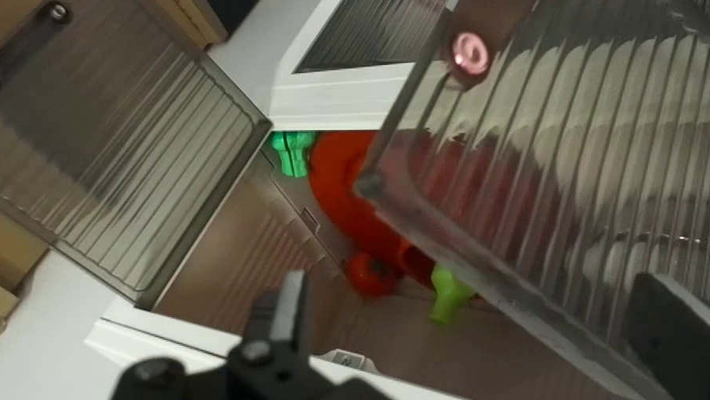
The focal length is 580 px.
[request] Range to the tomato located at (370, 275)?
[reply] about 0.719 metres
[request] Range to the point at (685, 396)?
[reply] about 0.131 metres
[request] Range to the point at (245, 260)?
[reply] about 0.608 metres
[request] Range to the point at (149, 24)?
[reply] about 0.500 metres
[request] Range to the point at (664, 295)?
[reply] about 0.142 metres
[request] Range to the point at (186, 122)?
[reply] about 0.511 metres
